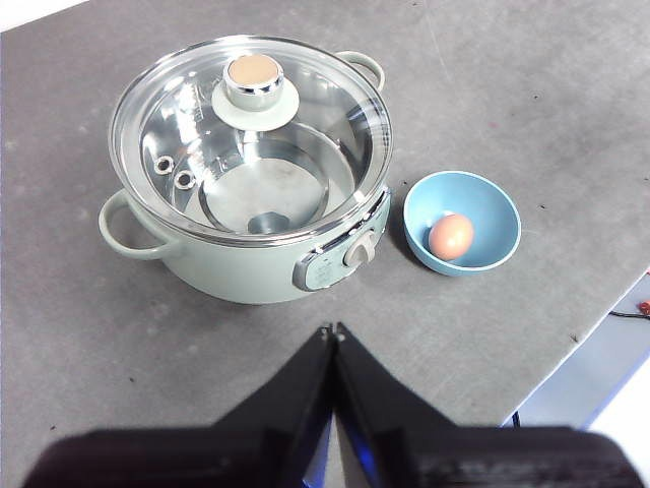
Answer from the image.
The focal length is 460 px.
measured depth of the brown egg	18.6 inches
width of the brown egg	1.7 inches
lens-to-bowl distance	19.1 inches
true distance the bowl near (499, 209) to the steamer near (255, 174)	10.4 inches
